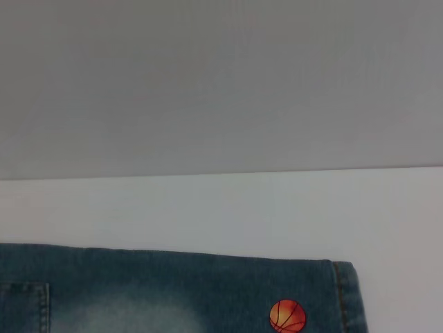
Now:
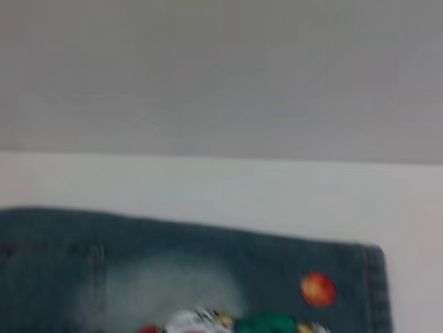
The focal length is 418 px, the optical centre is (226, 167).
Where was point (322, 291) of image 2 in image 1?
[290, 317]
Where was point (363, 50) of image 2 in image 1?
[315, 54]
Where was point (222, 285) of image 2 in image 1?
[181, 319]
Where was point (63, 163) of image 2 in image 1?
[9, 195]
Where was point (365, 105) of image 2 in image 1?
[324, 112]
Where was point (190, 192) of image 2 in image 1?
[147, 217]
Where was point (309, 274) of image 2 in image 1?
[275, 299]
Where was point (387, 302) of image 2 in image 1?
[361, 324]
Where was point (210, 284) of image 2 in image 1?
[168, 318]
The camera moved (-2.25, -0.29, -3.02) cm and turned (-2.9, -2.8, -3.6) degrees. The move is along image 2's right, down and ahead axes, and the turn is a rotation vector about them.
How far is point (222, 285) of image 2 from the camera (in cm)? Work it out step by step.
Match in image 1: (181, 319)
Lens distortion: small
With the camera's turn undone = (181, 319) rotated by (2.9, 2.8, 3.6) degrees = (194, 292)
Disparity in x = 194 - 222 = -28 px
Pixels from centre = 194 - 226 = -32 px
Depth = (focal length * move right - pixels from centre * move ahead) / disparity = (418 * (-2.25) - (-32) * (-3.02)) / (-28) = (-940.5 - 96.64) / (-28) = -1037.14 / (-28) = 37.0 cm
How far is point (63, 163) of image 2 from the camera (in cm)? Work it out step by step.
Match in image 1: (9, 195)
Lens distortion: small
With the camera's turn undone = (9, 195) rotated by (2.9, 2.8, 3.6) degrees = (34, 161)
Disparity in x = 34 - 63 = -29 px
Pixels from centre = 34 - 226 = -192 px
Depth = (focal length * move right - pixels from centre * move ahead) / disparity = (418 * (-2.25) - (-192) * (-3.02)) / (-29) = (-940.5 - 579.84) / (-29) = -1520.34 / (-29) = 52.4 cm
